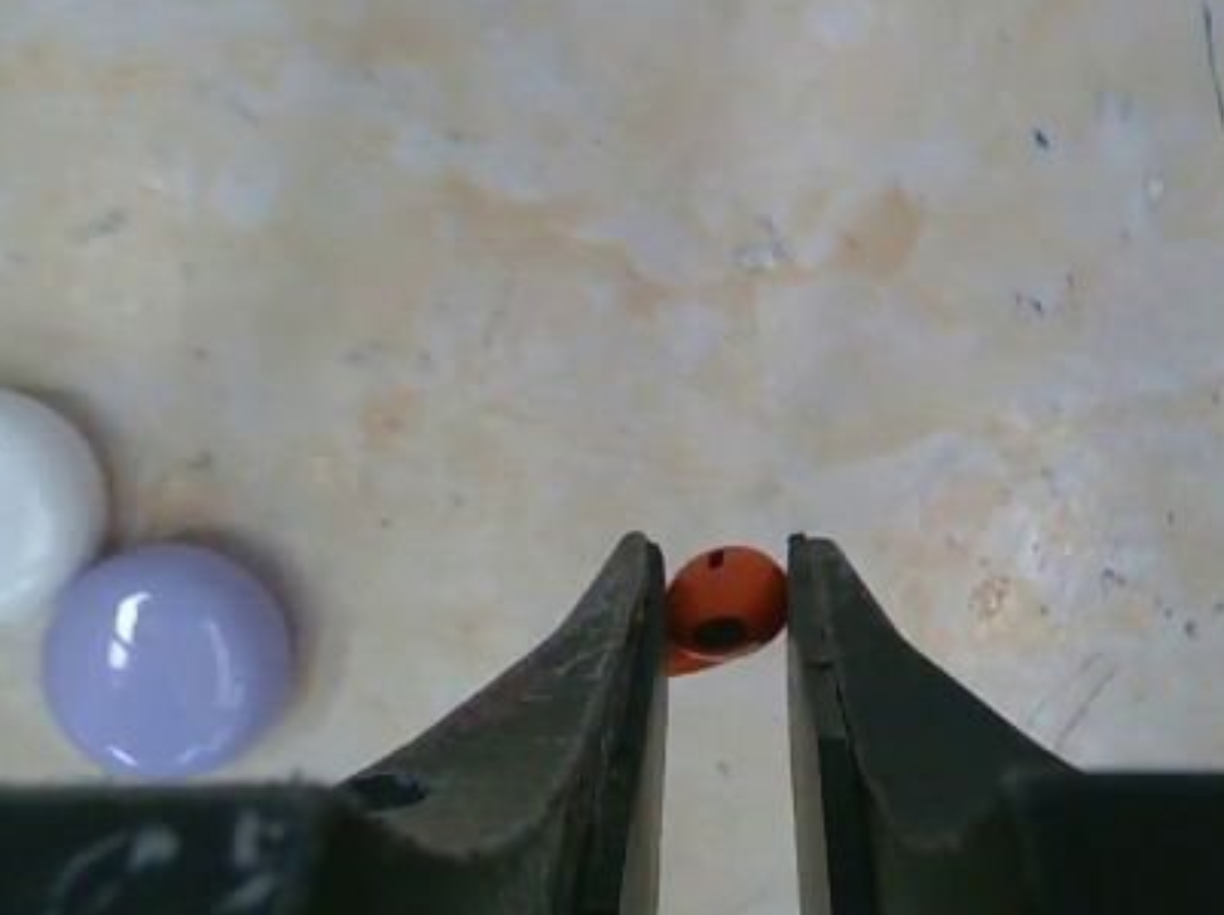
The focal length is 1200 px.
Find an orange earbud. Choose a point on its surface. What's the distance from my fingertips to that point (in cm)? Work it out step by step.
Where the fingertips would meet: pixel (742, 556), depth ≈ 14.9 cm
Orange earbud: pixel (727, 596), depth ≈ 13.8 cm
Ahead = object depth − fingertip depth = 13.8 − 14.9 = -1.1 cm
Right of the fingertips ≈ -0.1 cm
Down from the fingertips ≈ 0.3 cm
Total distance = √(ahead² + right² + down²) = √((-1.1)² + (-0.1)² + 0.3²) = 1.1 cm
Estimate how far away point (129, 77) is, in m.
0.249
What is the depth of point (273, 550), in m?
0.257
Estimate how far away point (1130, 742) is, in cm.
25.9
